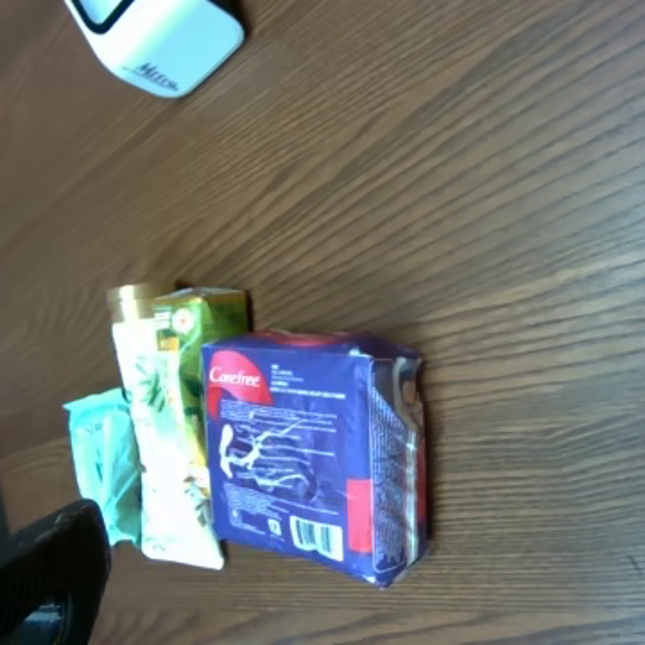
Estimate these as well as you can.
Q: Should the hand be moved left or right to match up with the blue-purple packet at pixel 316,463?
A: left
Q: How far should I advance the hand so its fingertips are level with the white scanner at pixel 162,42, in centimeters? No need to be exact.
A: around 33 cm
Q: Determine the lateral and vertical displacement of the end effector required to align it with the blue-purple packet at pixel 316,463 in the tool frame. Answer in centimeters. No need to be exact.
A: 4 cm to the left; 12 cm down
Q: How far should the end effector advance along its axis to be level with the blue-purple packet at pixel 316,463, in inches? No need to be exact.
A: around 6 in
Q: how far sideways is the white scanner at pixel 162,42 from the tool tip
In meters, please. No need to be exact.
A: 0.14 m to the left
